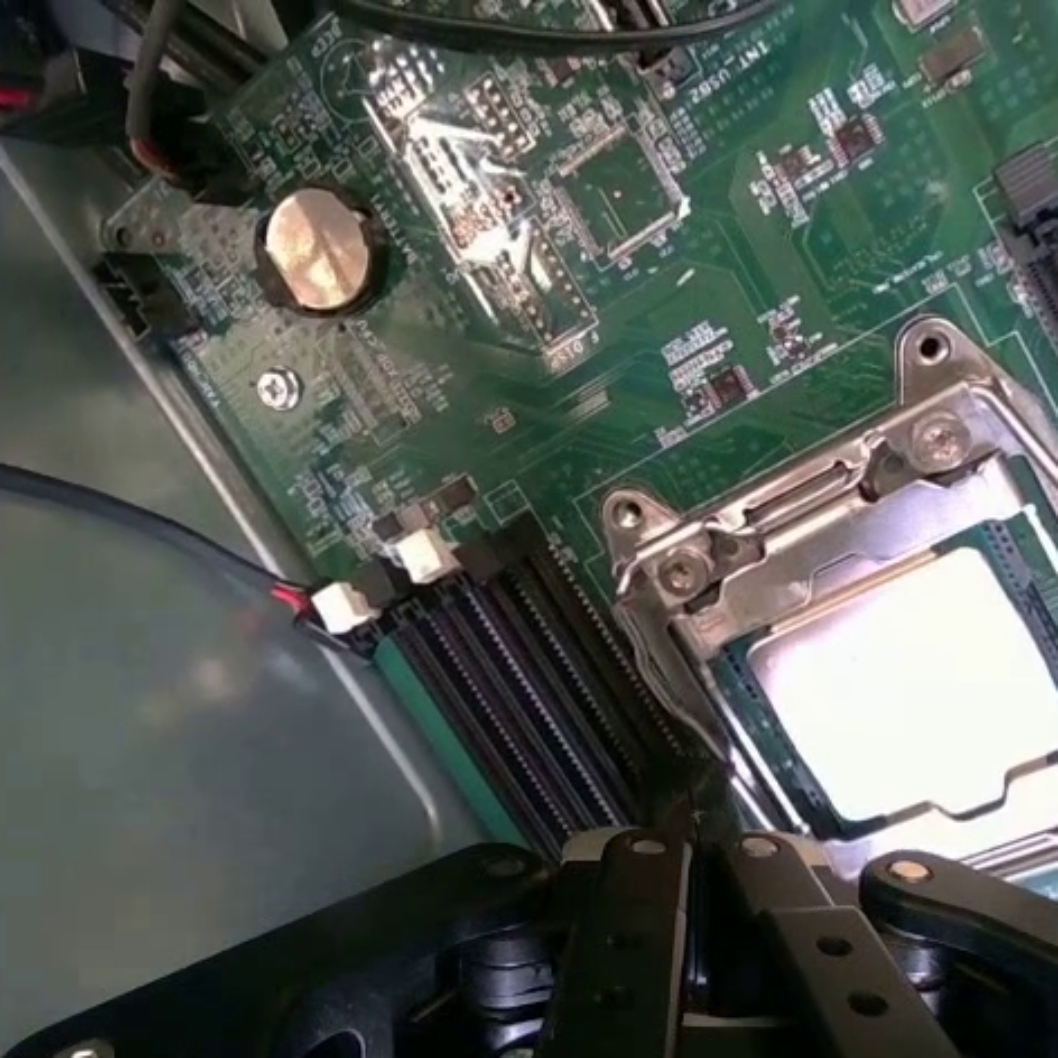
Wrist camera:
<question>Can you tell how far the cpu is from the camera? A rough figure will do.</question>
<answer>143 mm.</answer>
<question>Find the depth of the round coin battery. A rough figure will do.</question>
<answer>150 mm.</answer>
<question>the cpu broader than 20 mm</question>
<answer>Yep.</answer>
